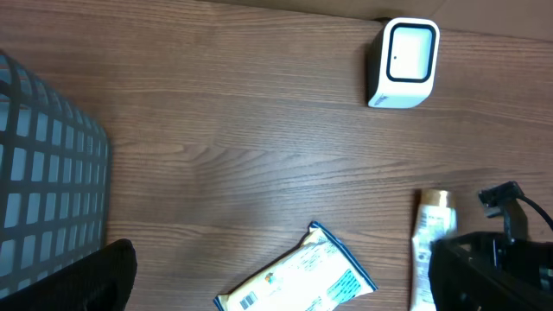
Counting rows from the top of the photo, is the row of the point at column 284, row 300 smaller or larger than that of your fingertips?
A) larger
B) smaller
A
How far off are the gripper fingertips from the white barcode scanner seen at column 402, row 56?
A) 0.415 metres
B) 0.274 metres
A
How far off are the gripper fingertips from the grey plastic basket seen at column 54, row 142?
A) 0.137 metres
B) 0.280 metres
B
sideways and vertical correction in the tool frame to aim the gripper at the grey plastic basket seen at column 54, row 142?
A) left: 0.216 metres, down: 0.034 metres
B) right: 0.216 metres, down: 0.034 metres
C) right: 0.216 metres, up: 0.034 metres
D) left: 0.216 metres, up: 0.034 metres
A
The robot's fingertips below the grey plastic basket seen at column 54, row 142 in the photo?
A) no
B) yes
B
